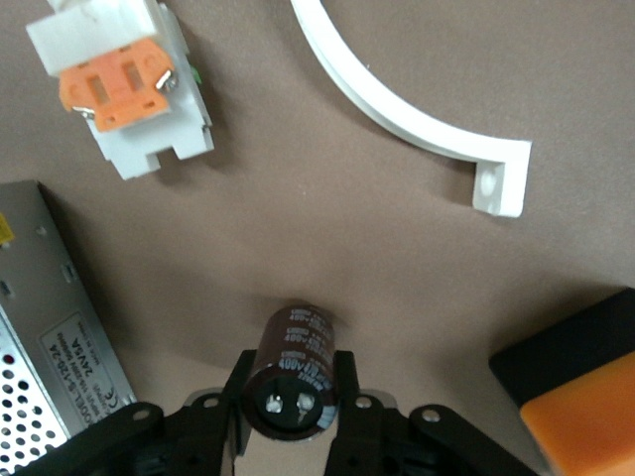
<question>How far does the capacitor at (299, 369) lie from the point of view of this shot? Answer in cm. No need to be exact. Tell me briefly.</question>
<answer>12 centimeters from the camera.</answer>
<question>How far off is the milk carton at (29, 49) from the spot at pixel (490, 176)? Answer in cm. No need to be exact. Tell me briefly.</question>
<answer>The camera can't see the milk carton from here.</answer>
